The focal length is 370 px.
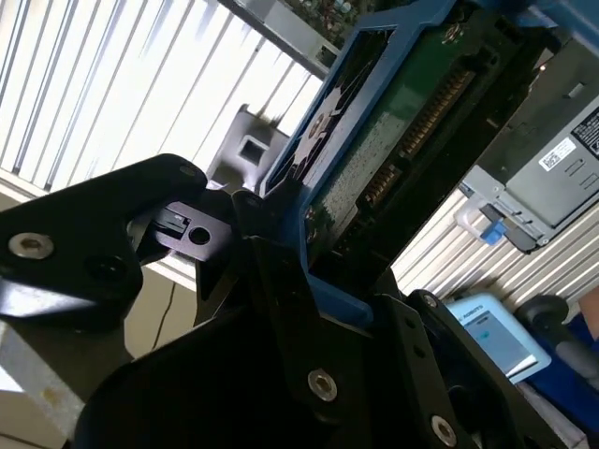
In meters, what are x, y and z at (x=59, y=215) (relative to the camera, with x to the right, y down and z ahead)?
(-0.047, -0.002, 0.071)

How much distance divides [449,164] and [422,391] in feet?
0.185

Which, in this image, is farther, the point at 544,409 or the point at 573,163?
the point at 544,409

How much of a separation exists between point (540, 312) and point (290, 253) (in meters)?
0.621

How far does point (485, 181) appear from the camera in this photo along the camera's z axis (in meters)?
0.292

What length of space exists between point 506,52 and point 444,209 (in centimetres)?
43.2

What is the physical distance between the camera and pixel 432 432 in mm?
65

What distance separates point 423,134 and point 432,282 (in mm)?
500

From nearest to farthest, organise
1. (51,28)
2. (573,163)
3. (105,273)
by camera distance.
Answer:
(105,273) → (573,163) → (51,28)

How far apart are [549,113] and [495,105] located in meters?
0.265

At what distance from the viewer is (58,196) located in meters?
0.075

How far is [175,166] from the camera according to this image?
103mm

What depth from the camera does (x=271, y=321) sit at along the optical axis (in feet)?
0.230

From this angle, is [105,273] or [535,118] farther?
[535,118]

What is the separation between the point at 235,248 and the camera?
99 mm

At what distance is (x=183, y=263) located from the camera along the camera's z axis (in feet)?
1.777

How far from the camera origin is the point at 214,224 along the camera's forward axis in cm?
10.1

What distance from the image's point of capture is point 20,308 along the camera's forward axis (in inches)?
2.30

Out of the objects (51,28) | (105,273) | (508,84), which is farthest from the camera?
(51,28)

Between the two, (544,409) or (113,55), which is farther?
(544,409)

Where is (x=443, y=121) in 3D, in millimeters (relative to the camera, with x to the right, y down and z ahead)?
(36, -27, 94)

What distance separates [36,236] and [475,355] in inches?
4.12

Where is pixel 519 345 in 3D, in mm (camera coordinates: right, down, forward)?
(343, 184, 571)
